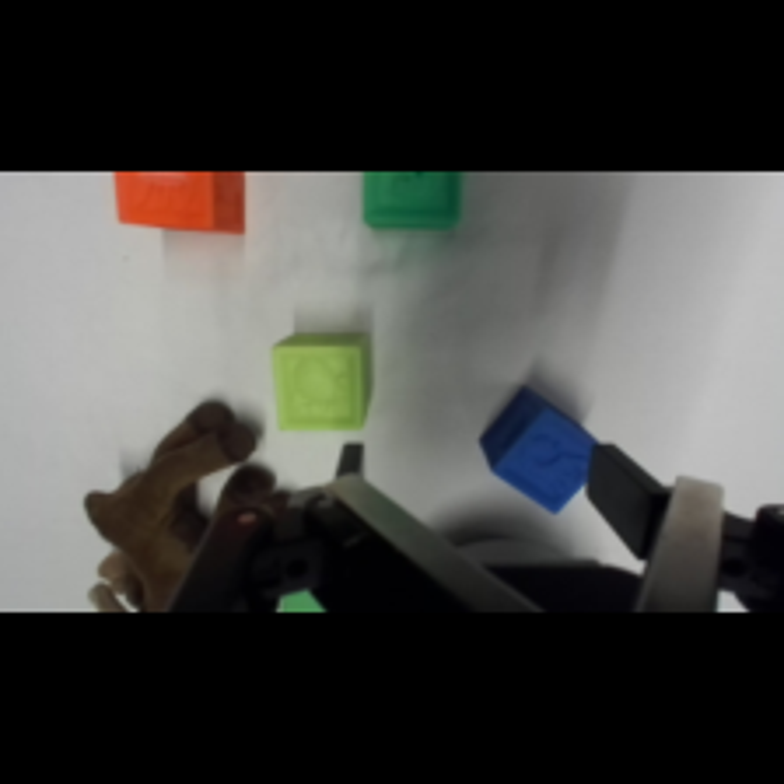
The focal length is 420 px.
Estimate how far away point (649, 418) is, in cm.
31.9
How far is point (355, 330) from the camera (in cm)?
30.7
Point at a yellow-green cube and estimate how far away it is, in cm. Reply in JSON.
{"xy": [323, 379], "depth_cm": 26.8}
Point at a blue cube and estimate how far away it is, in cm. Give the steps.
Location: (544, 449)
Edge pixels: (515, 484), (564, 415)
Apparent size = √((564 − 515)² + (484 − 415)²) = 85 px
Physical size ≈ 5.4 cm
Depth = focal length × physical size ÷ apparent size = 420 × 5.4 ÷ 85 = 26.7 cm
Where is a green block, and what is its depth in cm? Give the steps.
Location: (414, 197)
Edge pixels: (362, 201), (460, 201)
Apparent size = 460 − 362 = 98 px
Physical size ≈ 5.5 cm
Depth = focal length × physical size ÷ apparent size = 420 × 5.5 ÷ 98 = 23.6 cm
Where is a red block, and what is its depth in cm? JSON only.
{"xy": [180, 197], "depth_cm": 24.1}
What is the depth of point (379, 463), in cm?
33.4
